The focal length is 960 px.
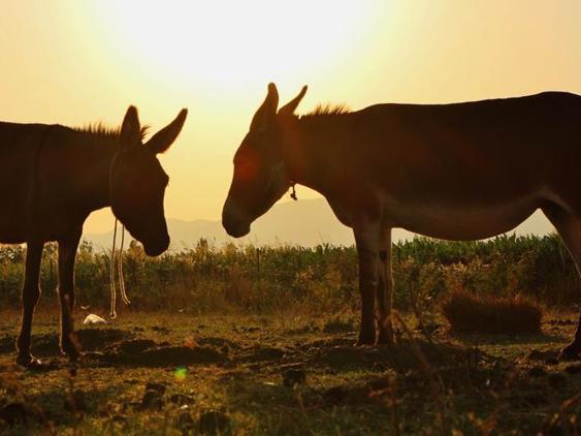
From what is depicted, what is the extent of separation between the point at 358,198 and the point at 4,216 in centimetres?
393

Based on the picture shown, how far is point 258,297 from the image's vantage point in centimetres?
2012

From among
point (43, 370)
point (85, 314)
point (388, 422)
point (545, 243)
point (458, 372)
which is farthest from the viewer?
point (545, 243)

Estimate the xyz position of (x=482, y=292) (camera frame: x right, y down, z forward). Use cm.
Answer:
(387, 151, 1942)

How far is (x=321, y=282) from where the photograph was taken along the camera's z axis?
68.8ft

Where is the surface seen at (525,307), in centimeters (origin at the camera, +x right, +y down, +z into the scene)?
(304, 115, 1247)

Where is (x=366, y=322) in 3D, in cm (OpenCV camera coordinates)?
(78, 107, 981)

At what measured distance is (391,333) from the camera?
392 inches

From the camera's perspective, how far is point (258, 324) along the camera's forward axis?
15.4 meters

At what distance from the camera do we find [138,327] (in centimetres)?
1478

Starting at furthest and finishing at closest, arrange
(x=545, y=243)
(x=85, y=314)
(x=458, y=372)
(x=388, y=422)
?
(x=545, y=243)
(x=85, y=314)
(x=458, y=372)
(x=388, y=422)

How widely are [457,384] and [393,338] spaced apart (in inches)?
132

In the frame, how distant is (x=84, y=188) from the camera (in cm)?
1032

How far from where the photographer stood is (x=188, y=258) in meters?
25.8

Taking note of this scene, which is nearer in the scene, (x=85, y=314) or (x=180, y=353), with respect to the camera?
(x=180, y=353)

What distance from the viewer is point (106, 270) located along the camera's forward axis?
25.4m

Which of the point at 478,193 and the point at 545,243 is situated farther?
the point at 545,243

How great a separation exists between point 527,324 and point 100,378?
6.10 meters

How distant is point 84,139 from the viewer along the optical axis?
10582mm

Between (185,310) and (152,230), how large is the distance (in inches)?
359

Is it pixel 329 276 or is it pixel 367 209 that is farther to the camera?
pixel 329 276

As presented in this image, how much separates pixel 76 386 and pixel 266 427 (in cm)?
247

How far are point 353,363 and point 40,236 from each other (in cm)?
370
